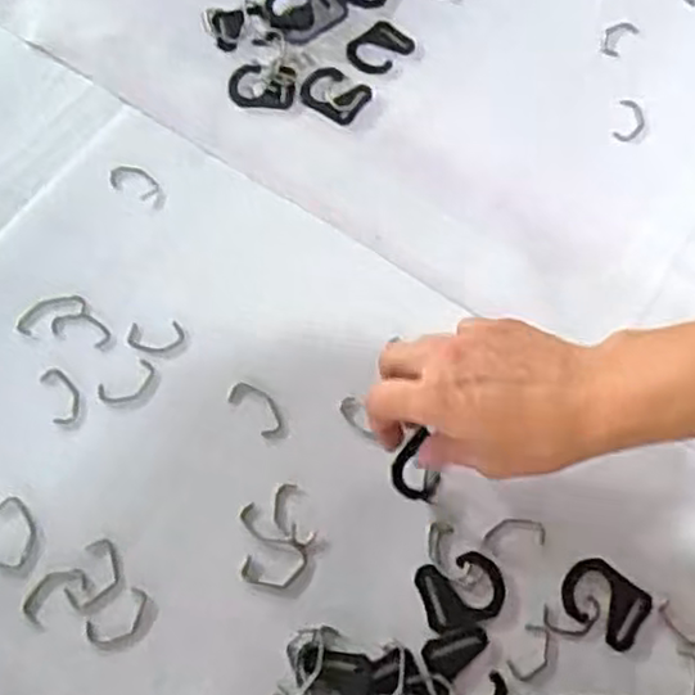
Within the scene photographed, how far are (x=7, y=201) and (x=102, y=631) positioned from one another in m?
0.27

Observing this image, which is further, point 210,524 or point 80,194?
point 80,194

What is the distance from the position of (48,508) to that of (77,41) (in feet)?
1.06

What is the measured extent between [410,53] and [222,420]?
0.959 ft

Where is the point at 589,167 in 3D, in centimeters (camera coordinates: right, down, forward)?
(15.8, -11.8, 56.9)

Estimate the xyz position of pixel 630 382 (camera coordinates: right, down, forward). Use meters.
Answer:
(0.115, 0.014, 0.354)

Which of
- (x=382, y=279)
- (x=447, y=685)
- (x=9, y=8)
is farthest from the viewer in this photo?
(x=9, y=8)

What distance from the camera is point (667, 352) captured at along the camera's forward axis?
0.35 metres

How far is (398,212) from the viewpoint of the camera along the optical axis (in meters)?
0.55

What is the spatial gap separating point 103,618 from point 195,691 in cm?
5.9

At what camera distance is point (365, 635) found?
1.455ft

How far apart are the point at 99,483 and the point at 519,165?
32.7cm

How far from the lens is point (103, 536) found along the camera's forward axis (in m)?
0.46

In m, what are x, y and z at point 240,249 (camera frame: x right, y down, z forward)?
(-0.065, -0.060, 0.533)

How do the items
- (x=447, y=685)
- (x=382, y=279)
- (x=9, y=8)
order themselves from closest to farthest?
(x=447, y=685) < (x=382, y=279) < (x=9, y=8)

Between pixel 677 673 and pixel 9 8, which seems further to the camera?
pixel 9 8

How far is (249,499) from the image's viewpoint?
47.0cm

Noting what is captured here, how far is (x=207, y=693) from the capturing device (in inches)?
16.88

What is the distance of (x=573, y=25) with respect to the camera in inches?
24.34

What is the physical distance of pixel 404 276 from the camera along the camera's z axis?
526mm

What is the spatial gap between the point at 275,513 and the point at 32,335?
0.575 feet

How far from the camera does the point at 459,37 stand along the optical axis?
1.996ft

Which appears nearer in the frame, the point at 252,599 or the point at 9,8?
the point at 252,599
